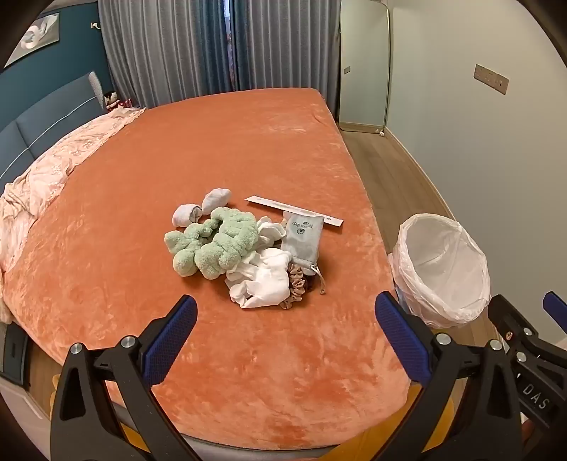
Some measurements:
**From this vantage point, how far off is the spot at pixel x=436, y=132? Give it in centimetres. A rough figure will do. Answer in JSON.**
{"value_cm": 110}

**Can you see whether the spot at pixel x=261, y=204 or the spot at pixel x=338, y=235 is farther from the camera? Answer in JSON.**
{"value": "spot at pixel x=261, y=204"}

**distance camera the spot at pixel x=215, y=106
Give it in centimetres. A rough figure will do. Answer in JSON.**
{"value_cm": 110}

